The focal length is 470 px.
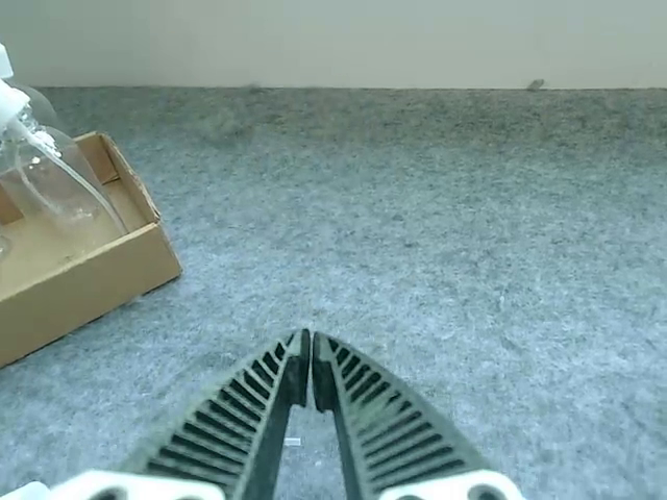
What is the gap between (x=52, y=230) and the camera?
0.336 metres

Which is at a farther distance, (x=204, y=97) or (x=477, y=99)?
(x=204, y=97)

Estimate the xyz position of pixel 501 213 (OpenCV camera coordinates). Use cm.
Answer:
(9.9, -2.4, 29.7)

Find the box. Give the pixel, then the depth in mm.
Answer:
(94, 276), 253 mm

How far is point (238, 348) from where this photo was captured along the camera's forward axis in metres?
0.245

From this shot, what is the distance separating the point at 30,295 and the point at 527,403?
244 mm

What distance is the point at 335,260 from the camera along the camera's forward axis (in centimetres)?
28.3

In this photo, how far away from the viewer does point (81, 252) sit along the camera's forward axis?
1.031ft

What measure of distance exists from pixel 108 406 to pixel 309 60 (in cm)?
34.2

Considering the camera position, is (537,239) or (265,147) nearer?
(537,239)

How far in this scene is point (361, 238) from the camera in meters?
0.296

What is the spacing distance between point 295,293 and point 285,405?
0.526 feet

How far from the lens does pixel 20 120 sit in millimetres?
223

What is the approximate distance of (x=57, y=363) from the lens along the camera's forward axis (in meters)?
0.252

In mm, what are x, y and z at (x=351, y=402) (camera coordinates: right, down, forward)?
(1, 32, 99)

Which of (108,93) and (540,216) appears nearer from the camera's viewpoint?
(540,216)

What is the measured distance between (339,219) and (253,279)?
0.071 meters

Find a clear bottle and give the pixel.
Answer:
[47,177]

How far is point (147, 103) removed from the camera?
478 millimetres
